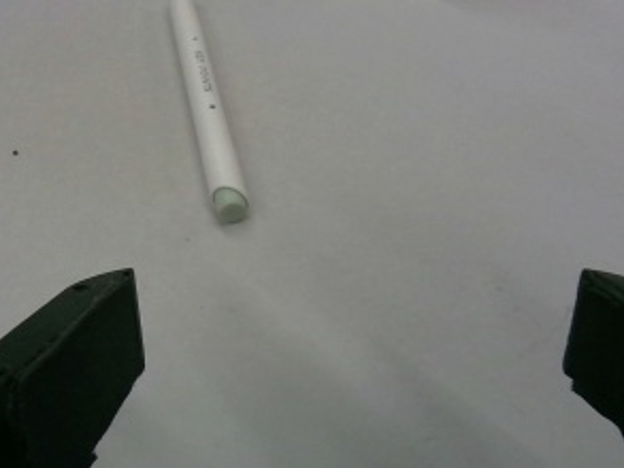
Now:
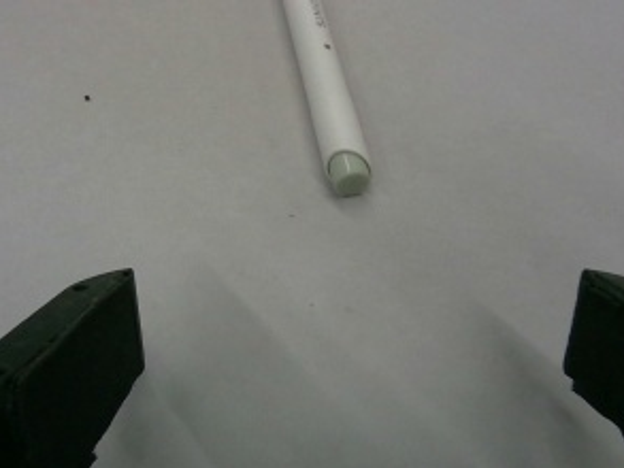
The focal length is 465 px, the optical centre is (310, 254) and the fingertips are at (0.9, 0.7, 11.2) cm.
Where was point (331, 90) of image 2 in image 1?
[216, 140]
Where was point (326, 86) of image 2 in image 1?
[213, 137]
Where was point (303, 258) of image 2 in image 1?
[195, 272]
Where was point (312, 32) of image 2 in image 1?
[201, 96]
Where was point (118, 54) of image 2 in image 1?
[43, 116]
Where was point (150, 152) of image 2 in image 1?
[69, 194]
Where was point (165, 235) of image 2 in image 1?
[81, 260]
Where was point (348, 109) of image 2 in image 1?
[229, 155]
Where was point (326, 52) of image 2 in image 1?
[212, 111]
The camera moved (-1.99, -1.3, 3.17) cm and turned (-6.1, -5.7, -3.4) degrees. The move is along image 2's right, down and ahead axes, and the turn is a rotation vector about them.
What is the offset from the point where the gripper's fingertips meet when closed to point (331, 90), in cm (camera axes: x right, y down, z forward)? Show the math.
Same point in image 1: (216, 140)
Lens distortion: small
Without the rotation = (216, 140) rotated by (6.1, 5.7, 3.4) degrees = (270, 84)
Shift in x = 270 − 331 = -61 px
Pixels from centre = 270 − 310 = -40 px
Depth = (focal length × move right − pixels from centre × move ahead) ÷ shift = (465 × (-1.99) − (-40) × 3.17) ÷ (-61) = (-925.35 − (-126.8)) ÷ (-61) = -798.55 ÷ (-61) = 13.1 cm
Right of the camera = (x − centre x) × depth ÷ focal length = (331 − 310) × 13.1 ÷ 465 = 0.6 cm
Down from the camera = (y − centre y) × depth ÷ focal length = (90 − 254) × 13.1 ÷ 465 = -4.6 cm
Offset = (right, down, depth) − fingertips = (0.6, -4.6, 13.1) − (0.9, 0.7, 11.2) = (-0.3, -5.3, 1.9) cm
Between the fingers? no
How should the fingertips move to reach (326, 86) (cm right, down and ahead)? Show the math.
Same point in image 1: (213, 137)
Lens distortion: small
Without the rotation = (213, 137) rotated by (6.1, 5.7, 3.4) degrees = (267, 81)
Shift in x = 267 − 326 = -59 px
Pixels from centre = 267 − 310 = -43 px
Depth = (focal length × move right − pixels from centre × move ahead) ÷ shift = (465 × (-1.99) − (-43) × 3.17) ÷ (-59) = (-925.35 − (-136.31)) ÷ (-59) = -789.04 ÷ (-59) = 13.4 cm
Right of the camera = (x − centre x) × depth ÷ focal length = (326 − 310) × 13.4 ÷ 465 = 0.5 cm
Down from the camera = (y − centre y) × depth ÷ focal length = (86 − 254) × 13.4 ÷ 465 = -4.8 cm
Offset = (right, down, depth) − fingertips = (0.5, -4.8, 13.4) − (0.9, 0.7, 11.2) = (-0.4, -5.5, 2.2) cm
Between the fingers? no
